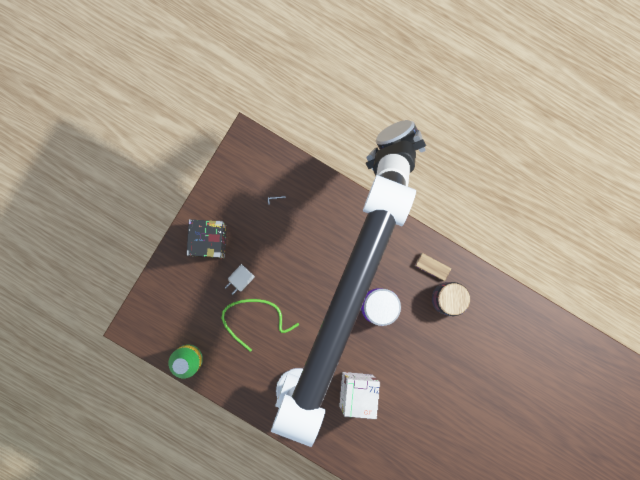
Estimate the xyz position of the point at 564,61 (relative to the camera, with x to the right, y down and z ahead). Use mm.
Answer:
(647, -473, 3660)

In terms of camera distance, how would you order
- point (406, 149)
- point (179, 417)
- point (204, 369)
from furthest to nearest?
point (179, 417), point (204, 369), point (406, 149)

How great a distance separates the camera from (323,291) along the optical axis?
287.4 cm

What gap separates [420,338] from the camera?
2878mm

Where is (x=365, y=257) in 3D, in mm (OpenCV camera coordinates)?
(81, 31, 2459)

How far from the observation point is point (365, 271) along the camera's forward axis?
96.74 inches

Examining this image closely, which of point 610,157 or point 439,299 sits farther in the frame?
point 610,157

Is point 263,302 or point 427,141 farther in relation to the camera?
point 427,141

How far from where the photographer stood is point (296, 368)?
285.3 centimetres

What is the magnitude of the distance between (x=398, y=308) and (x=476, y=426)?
32.1 centimetres

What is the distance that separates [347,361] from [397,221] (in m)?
0.49

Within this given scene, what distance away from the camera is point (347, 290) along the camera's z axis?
245.2 cm

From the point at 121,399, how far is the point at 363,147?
913 mm

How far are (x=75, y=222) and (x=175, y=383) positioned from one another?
495 mm

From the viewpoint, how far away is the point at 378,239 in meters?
2.46

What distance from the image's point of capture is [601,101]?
366.0cm

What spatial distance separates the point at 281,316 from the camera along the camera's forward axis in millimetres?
2865
